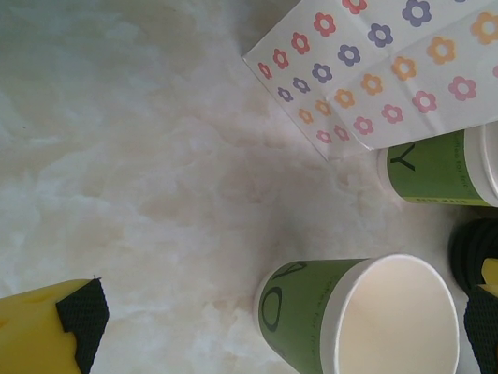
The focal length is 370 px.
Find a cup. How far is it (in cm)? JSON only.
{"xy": [371, 322], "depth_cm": 24.7}
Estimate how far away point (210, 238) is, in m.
0.251
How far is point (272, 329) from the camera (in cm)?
22.6
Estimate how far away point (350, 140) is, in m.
0.266
